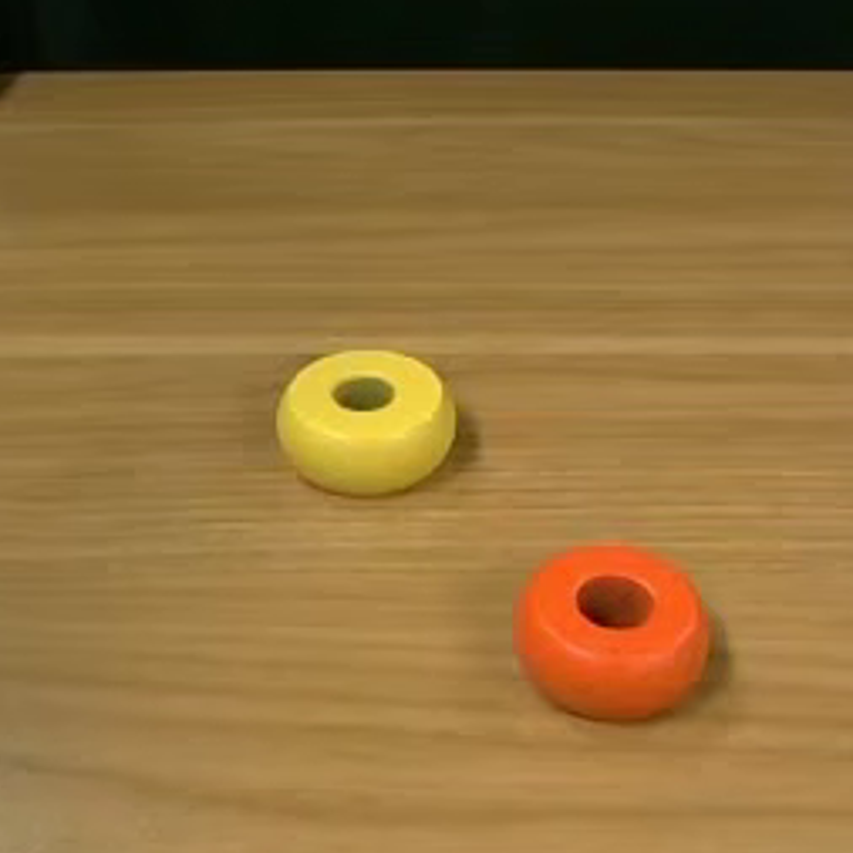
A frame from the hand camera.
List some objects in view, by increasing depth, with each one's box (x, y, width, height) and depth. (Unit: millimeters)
1. red ring: [516, 546, 192, 176], 286 mm
2. yellow ring: [276, 351, 179, 145], 350 mm

